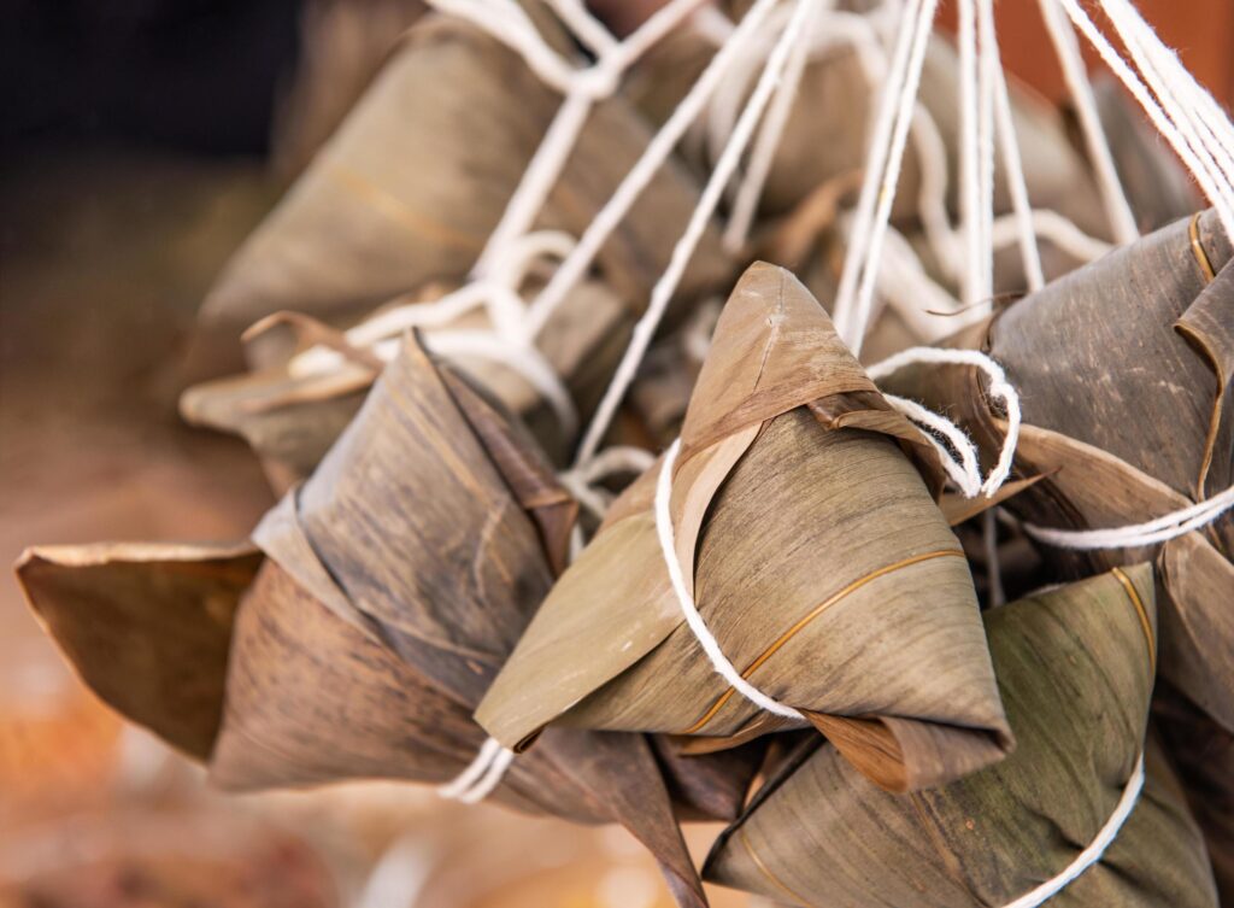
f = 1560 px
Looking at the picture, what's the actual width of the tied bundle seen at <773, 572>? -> 0.07 meters, roughly.
